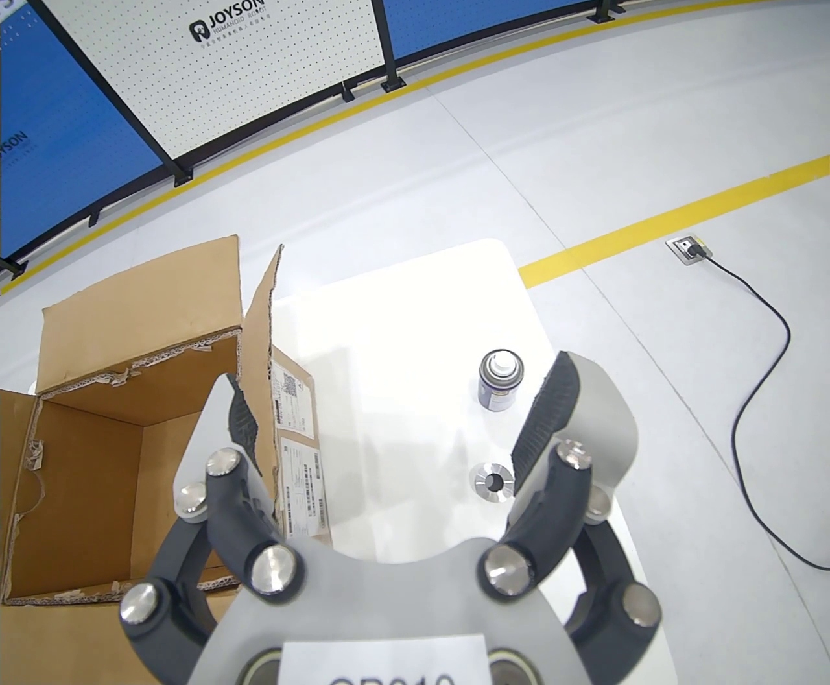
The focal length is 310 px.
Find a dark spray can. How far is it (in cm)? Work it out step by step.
Location: (498, 383)
Endpoints: (479, 379), (521, 381)
Size in the image = √((521 - 479)² + (381 - 379)²) = 42 px
Physical size ≈ 4.1 cm
Depth = focal length · physical size / size in the image = 310 · 4.1 / 42 = 30.3 cm
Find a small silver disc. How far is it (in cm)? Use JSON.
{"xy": [493, 480], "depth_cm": 32.0}
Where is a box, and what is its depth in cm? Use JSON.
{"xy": [130, 403], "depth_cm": 40.6}
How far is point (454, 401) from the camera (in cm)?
40.3
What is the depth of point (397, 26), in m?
1.66
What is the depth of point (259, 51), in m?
1.56
